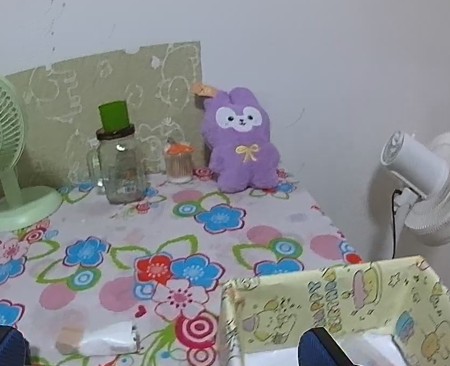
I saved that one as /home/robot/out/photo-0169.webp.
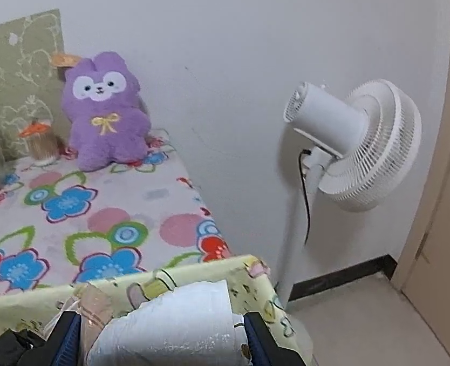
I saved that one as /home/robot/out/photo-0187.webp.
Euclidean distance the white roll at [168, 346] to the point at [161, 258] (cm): 24.8
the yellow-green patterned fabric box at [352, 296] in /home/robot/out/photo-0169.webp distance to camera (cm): 26.9
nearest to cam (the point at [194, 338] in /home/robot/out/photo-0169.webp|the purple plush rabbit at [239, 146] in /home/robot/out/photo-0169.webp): point at [194, 338] in /home/robot/out/photo-0169.webp
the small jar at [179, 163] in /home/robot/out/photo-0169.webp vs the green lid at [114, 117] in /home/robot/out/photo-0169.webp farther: small jar
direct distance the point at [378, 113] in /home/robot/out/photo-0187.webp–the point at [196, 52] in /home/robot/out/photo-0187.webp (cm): 37.3
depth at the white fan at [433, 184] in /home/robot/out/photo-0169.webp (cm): 66.4
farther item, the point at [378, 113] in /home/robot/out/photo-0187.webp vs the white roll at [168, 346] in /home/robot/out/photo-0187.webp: point at [378, 113] in /home/robot/out/photo-0187.webp
